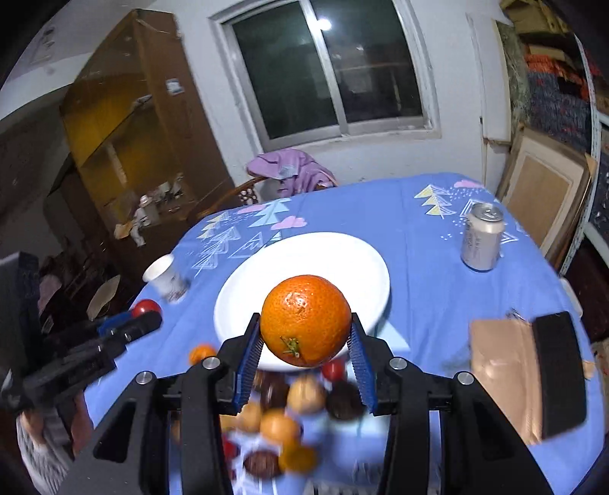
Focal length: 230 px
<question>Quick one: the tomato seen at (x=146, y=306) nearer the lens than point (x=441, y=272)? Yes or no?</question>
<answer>Yes.</answer>
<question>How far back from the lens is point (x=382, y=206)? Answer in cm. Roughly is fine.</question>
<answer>Approx. 50 cm.</answer>
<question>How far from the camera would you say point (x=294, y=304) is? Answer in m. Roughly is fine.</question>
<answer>Approx. 0.10 m.</answer>
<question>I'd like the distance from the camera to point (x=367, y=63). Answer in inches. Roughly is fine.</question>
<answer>Approx. 39 in.</answer>
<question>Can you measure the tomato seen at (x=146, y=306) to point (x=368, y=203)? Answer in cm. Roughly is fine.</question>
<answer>Approx. 48 cm.</answer>
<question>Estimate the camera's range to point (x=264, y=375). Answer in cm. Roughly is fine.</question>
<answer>Approx. 25 cm.</answer>
